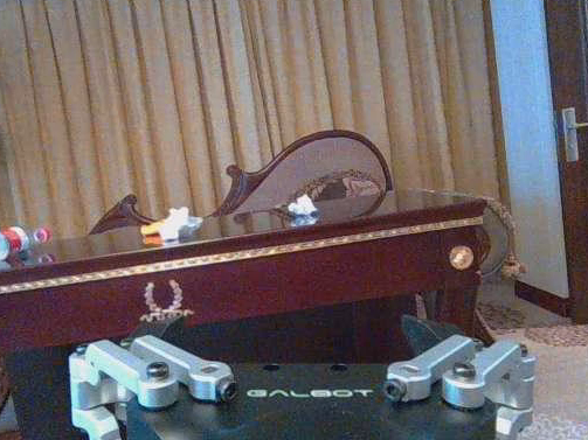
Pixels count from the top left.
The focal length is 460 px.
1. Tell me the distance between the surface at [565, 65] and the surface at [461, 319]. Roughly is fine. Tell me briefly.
Best guess: 173 cm.
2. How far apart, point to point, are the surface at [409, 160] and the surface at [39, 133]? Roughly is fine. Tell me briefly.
239 cm or so.
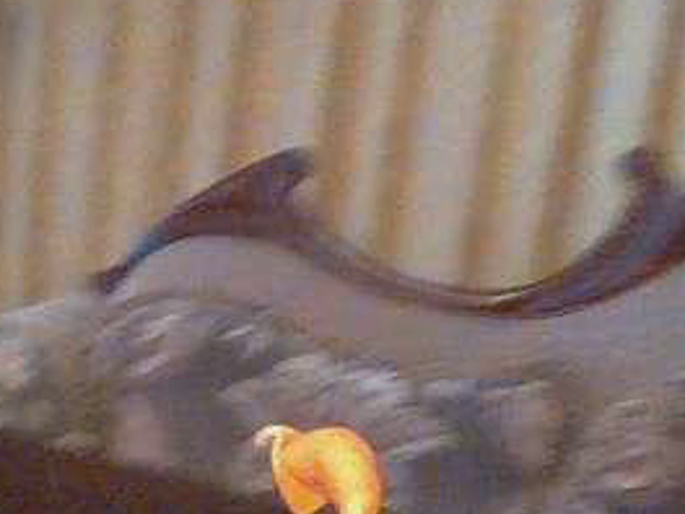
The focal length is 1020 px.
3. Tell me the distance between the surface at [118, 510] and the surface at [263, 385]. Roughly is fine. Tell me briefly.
Best guess: 101 cm.
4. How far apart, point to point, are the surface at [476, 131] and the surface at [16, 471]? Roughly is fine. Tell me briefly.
177 cm or so.
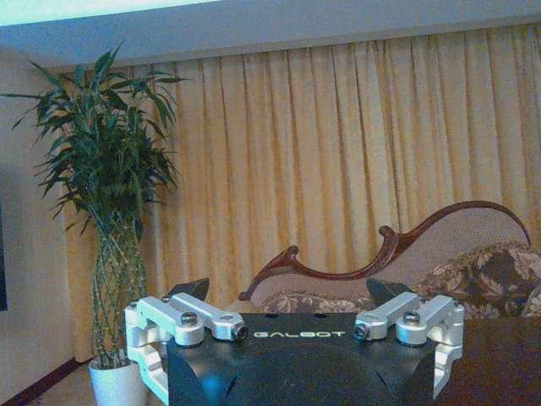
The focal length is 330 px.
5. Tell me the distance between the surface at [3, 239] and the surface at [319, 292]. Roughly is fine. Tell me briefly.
Best guess: 202 cm.
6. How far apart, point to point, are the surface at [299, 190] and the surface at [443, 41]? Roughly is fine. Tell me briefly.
159 cm or so.
